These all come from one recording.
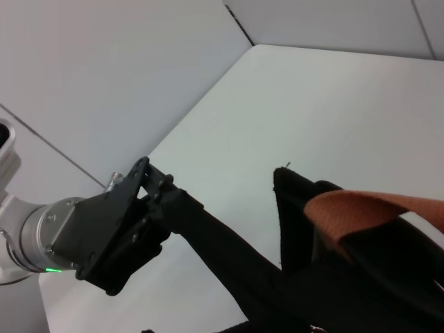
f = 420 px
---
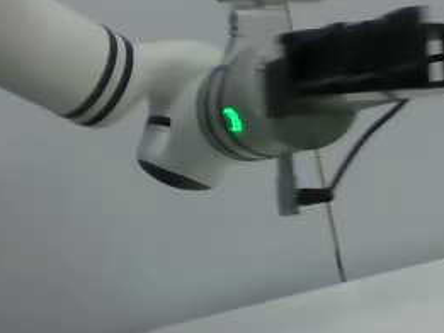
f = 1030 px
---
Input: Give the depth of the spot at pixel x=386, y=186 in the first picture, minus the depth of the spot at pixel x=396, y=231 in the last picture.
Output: -48.6 cm
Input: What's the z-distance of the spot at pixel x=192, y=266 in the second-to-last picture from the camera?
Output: approx. 53.3 cm
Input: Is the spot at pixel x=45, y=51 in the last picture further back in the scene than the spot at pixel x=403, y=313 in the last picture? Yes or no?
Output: no
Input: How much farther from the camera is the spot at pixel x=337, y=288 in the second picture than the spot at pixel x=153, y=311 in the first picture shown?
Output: 35.8 cm
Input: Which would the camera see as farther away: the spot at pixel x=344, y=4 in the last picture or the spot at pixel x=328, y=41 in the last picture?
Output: the spot at pixel x=344, y=4 in the last picture
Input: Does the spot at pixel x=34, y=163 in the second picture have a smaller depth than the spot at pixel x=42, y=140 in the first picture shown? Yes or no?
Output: no
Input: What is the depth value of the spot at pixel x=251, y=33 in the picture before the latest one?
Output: approx. 84.7 cm
